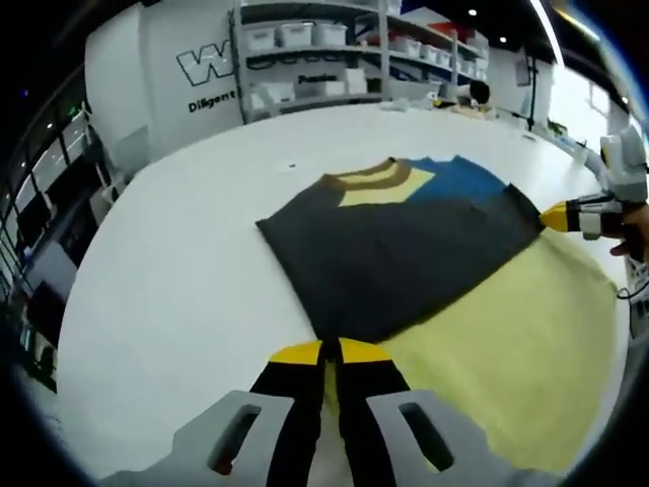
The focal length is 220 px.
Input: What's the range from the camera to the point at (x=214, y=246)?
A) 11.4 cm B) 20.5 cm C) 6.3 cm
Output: B
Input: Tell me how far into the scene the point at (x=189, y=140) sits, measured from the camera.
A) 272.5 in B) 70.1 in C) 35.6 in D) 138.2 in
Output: B
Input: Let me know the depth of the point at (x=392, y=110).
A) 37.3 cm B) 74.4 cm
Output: B
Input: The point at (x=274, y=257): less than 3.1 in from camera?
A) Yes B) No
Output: B
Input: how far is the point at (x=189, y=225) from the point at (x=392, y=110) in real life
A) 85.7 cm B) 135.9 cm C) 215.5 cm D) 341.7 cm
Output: A
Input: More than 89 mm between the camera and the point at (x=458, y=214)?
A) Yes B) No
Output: A
